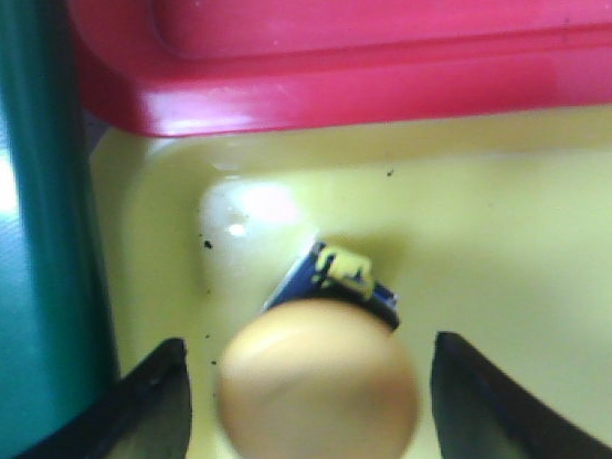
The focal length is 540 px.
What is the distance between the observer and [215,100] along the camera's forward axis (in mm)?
140

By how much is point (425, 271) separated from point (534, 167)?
4.6 centimetres

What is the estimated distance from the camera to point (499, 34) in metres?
0.161

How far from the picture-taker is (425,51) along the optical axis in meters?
0.150

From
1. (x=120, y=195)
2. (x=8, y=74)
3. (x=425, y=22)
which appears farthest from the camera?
(x=425, y=22)

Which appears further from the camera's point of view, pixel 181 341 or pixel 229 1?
pixel 229 1

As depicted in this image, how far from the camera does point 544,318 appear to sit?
176mm

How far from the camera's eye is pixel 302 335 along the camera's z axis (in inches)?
4.03

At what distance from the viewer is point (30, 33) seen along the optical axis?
0.104m

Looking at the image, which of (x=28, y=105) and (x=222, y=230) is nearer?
(x=28, y=105)

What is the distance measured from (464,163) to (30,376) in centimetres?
12.9

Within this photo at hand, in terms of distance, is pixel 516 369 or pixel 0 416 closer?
pixel 0 416

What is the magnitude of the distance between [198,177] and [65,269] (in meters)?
0.059

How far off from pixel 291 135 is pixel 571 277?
10.1 centimetres

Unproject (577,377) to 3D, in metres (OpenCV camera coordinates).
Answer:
(0.088, 0.048, 0.178)

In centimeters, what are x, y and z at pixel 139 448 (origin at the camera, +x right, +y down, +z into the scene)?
(-2.5, 3.3, 8.4)

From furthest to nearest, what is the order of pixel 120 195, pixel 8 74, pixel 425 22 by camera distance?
pixel 425 22, pixel 120 195, pixel 8 74

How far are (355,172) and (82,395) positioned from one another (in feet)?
0.323

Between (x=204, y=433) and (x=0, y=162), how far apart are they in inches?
4.48

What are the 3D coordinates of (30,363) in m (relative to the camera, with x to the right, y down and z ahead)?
(-0.054, 0.026, 0.108)

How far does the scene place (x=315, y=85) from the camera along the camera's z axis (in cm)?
14.0

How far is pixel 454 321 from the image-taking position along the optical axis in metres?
0.177

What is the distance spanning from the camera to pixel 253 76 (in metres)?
0.141
